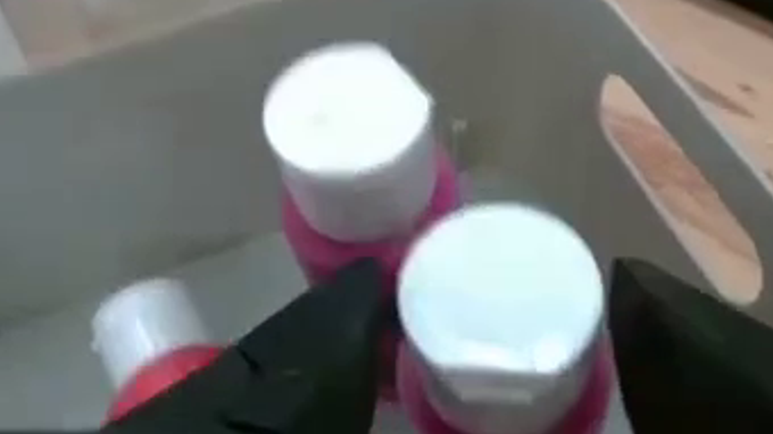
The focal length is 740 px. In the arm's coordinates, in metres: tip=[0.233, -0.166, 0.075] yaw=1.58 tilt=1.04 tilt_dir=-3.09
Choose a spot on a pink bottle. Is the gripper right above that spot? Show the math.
Pink bottle: at (494, 362)
Where the gripper would land: (499, 286)
Error right in the image ≈ -0.002 m
Error up in the image ≈ -0.018 m
Image right, in the arm's axes = (cos(yaw), sin(yaw)) = (cos(1.58), sin(1.58)) = (-0.009, 1.000)
Image up, in the arm's axes = (-sin(yaw), cos(yaw)) = (-1.000, -0.009)
Move = error right · image right + error up · image up = -0.002 · (-0.009, 1.000) + (-0.018) · (-1.000, -0.009) = (0.018, -0.002) m
Goal = tip + move = (0.233, -0.166) + (0.018, -0.002) = (0.251, -0.168) m
Distance to move = √(0.018² + (-0.002)²) = 0.018 m
Lined up (within 0.02 m)? 0.018 < 0.02, so yes
